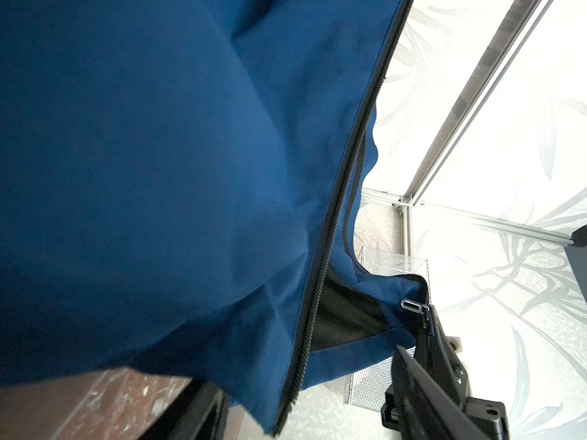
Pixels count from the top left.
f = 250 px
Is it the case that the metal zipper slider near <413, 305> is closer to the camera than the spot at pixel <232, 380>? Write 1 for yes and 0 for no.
0
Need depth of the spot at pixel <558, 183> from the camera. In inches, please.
It's roughly 26.3 inches from the lens.
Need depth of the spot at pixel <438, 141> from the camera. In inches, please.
About 26.5 inches from the camera.
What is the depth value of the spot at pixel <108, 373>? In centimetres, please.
Around 11.0 centimetres.
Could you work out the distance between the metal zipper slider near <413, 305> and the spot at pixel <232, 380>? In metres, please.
roughly 0.208 metres
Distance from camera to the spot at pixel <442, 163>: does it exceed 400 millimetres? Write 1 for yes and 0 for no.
1
